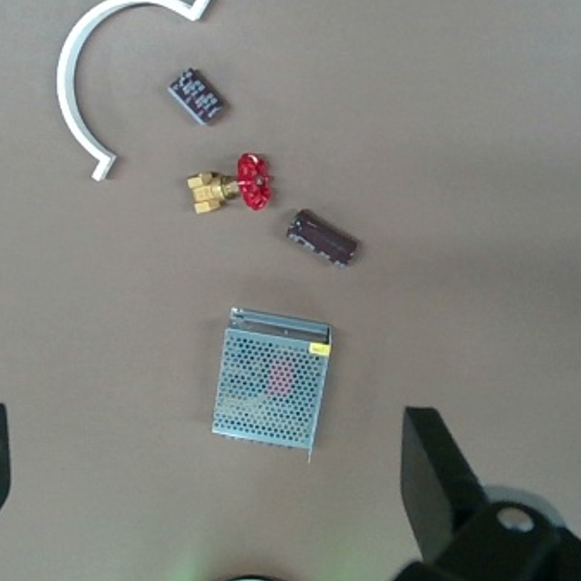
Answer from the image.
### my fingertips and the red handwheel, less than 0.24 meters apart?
No

